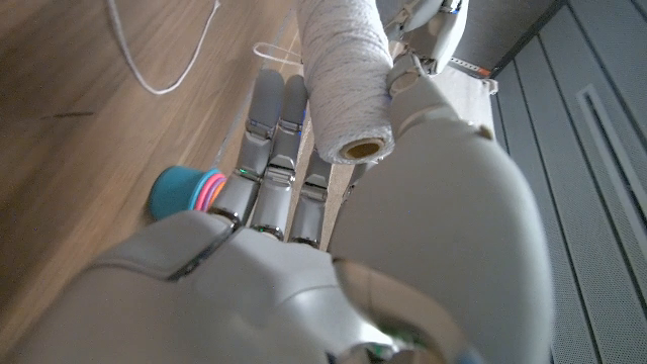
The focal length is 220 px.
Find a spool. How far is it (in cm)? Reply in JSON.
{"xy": [347, 82], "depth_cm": 11.0}
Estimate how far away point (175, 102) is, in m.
0.216
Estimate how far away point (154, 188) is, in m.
0.214
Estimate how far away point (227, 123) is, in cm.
35.2
